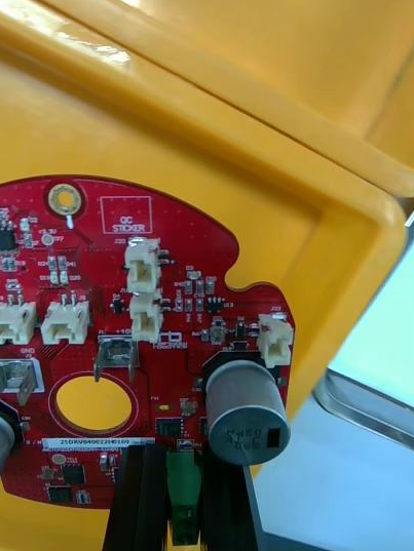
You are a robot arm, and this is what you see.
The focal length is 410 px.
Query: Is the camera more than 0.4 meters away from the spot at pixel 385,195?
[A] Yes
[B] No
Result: B
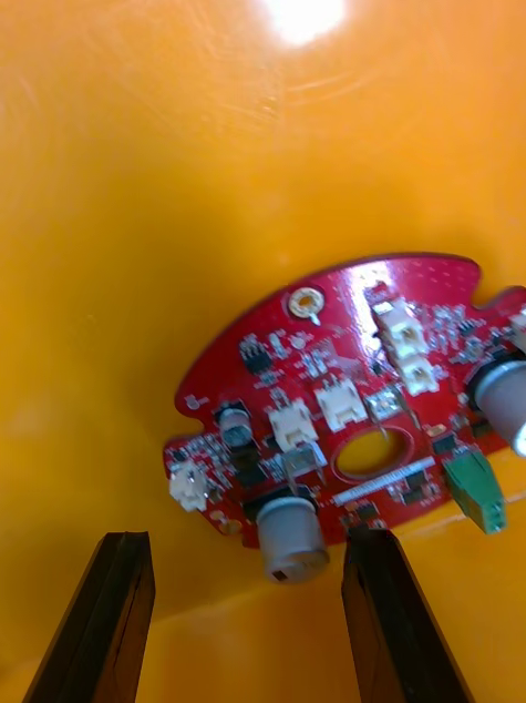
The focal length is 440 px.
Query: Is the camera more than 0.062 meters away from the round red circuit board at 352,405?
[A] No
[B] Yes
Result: B
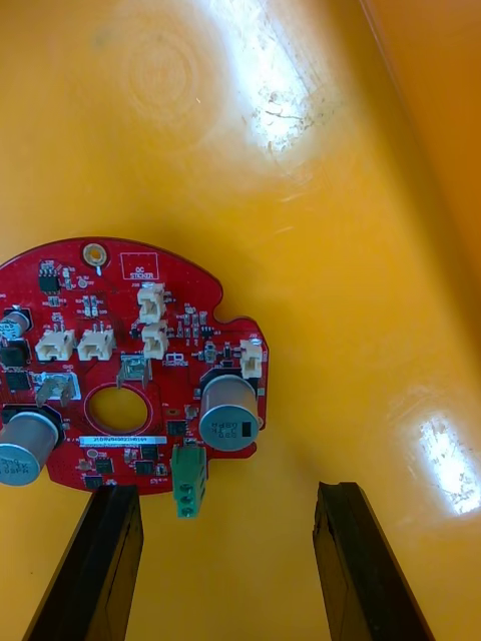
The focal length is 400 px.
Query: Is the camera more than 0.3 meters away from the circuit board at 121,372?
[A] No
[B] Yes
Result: A
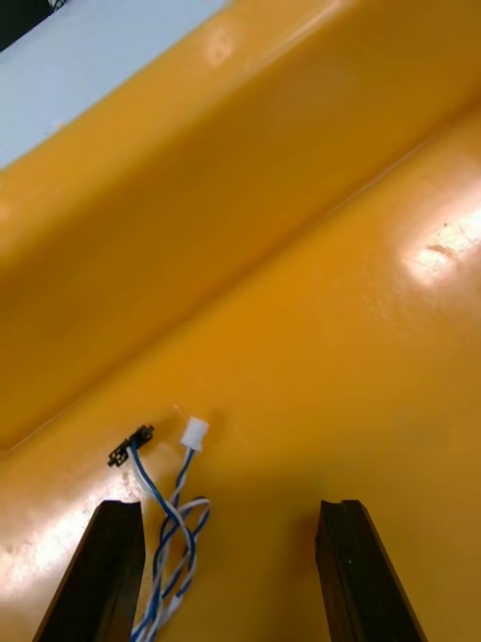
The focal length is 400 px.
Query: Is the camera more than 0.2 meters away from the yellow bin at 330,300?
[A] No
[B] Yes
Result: A
